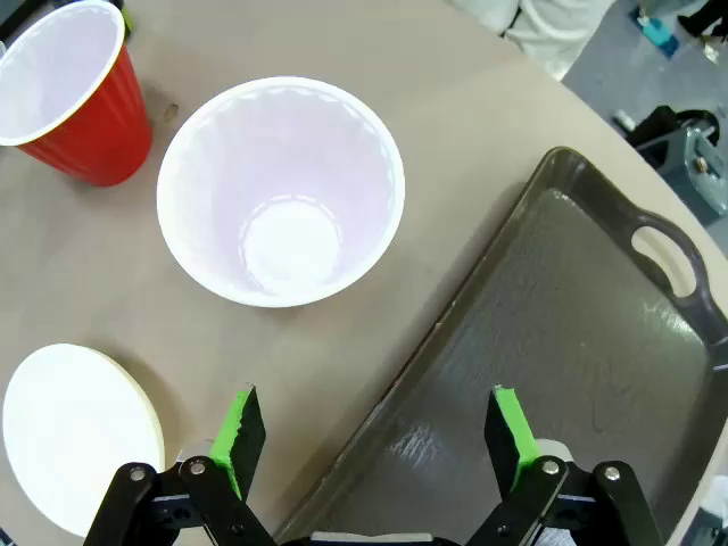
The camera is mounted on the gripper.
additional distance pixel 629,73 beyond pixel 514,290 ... 106.0 cm.
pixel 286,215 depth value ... 24.0 cm.
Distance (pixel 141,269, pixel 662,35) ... 222.6 cm.
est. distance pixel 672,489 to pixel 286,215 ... 38.2 cm.
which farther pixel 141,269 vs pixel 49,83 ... Pixel 141,269.
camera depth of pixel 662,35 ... 134.8 cm.
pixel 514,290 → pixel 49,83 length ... 32.1 cm.
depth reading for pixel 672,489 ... 25.6 cm.
